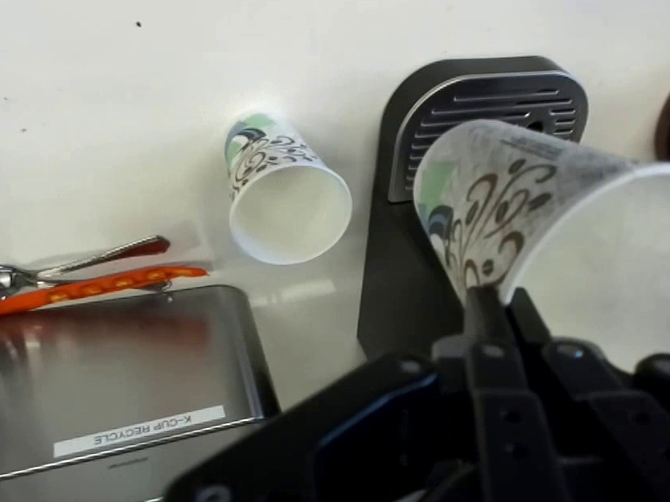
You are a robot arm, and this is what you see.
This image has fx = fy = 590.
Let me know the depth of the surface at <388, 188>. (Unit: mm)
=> Roughly 544 mm.
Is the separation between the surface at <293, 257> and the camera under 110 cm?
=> Yep.
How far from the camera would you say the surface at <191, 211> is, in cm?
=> Roughly 53.6 cm.
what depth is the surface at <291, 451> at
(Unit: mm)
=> Roughly 95 mm.
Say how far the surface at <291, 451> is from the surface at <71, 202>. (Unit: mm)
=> Roughly 455 mm.
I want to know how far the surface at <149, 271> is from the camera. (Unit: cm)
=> Roughly 54.9 cm.
